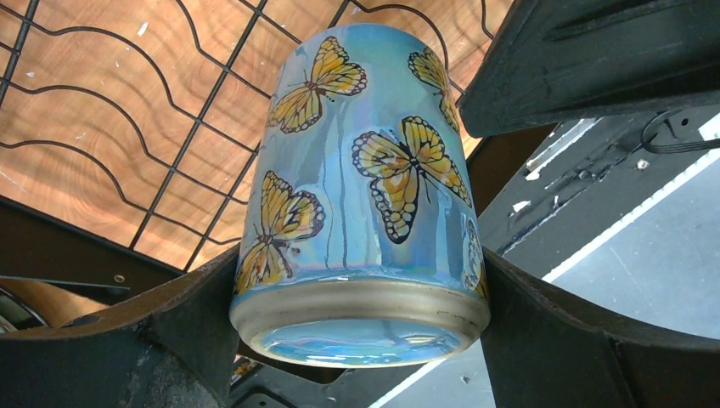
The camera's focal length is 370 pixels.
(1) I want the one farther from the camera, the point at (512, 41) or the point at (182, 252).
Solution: point at (182, 252)
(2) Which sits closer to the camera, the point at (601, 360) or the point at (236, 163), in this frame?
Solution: point at (601, 360)
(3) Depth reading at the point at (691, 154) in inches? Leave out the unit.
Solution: 12.1
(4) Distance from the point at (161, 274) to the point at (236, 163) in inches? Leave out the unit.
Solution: 3.5
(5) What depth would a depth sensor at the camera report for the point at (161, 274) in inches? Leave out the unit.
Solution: 9.5
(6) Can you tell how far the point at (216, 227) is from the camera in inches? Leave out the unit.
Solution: 10.6
